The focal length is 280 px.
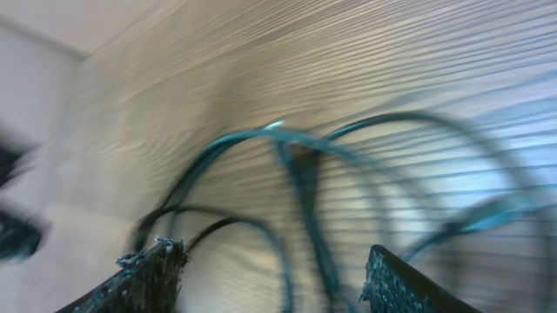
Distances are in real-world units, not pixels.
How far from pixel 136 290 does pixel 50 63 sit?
0.907 metres

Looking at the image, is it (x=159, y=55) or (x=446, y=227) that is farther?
(x=159, y=55)

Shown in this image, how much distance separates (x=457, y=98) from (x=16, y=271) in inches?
36.02

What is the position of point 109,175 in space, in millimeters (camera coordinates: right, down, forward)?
(-285, 34, 479)

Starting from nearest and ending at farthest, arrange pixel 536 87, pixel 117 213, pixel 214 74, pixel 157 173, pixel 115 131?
pixel 536 87, pixel 214 74, pixel 157 173, pixel 117 213, pixel 115 131

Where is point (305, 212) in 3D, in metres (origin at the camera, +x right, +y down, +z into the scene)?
(0.023, 0.044, 0.217)

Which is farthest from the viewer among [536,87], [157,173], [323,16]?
[157,173]

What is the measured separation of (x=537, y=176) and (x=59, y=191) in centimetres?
81.3

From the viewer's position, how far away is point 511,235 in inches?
5.50

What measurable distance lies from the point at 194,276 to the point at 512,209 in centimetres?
26.5

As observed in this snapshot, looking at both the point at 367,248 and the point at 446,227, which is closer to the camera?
the point at 446,227

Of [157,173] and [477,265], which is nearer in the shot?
[477,265]

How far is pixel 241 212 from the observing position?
0.856 ft

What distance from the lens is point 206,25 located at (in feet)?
1.230

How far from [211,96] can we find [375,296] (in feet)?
0.944

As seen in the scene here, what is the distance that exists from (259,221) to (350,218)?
0.275 feet

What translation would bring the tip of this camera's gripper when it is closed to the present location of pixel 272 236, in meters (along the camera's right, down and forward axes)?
(-0.003, 0.032, 0.138)

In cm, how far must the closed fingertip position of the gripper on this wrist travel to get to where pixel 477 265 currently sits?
11.9

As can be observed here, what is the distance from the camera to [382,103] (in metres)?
0.196

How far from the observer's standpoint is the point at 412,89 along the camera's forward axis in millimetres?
185

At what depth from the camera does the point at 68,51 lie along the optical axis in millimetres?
732

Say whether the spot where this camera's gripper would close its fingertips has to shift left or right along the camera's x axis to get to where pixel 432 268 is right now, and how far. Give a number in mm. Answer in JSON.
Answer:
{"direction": "right", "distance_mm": 88}

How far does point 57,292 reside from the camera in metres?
0.524

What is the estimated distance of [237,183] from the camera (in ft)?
0.892

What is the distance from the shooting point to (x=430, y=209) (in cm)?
16.4

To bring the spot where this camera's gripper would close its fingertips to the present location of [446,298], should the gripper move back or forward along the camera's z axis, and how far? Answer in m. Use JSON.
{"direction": "back", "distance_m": 0.034}

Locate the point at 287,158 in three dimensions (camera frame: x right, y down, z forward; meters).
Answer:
(0.010, 0.003, 0.239)
